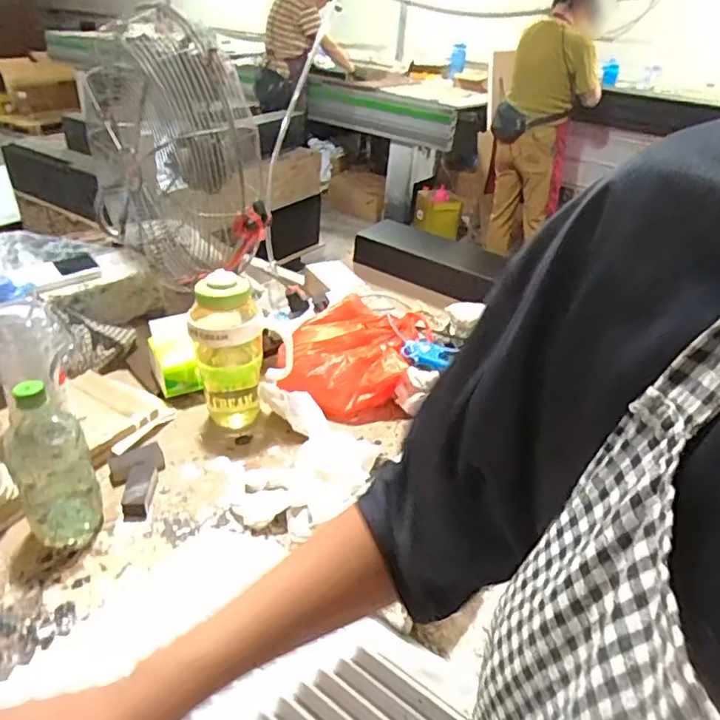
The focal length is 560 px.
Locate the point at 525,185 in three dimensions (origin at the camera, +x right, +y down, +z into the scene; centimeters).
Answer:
(63.5, -66.9, 215.7)

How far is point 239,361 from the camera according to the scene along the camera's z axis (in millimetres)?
807

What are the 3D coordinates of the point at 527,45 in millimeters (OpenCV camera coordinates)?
(577, -1085, 1936)

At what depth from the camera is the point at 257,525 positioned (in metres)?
0.66

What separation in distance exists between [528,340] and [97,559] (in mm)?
572

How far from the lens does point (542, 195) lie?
2.18 meters

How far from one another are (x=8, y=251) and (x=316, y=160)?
158.9 centimetres

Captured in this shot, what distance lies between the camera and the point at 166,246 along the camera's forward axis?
1016 mm

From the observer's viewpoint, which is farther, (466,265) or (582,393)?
(466,265)

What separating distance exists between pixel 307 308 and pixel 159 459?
0.36 metres

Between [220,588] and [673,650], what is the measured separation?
0.48 metres

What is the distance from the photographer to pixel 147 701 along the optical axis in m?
0.32

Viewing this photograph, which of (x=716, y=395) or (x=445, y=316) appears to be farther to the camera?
(x=445, y=316)

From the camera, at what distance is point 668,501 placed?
0.18 metres

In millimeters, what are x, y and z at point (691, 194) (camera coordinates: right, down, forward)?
(127, -63, 214)

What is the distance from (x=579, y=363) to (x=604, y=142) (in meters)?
2.35

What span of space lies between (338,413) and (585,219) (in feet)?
2.03

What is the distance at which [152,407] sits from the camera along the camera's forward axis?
0.82 metres

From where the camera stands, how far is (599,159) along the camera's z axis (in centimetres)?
227.1

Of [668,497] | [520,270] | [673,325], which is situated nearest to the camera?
[668,497]

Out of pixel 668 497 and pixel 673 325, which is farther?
pixel 673 325

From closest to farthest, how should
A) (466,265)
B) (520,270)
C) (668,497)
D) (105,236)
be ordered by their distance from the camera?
(668,497) < (520,270) < (105,236) < (466,265)

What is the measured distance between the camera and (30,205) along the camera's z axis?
2159mm
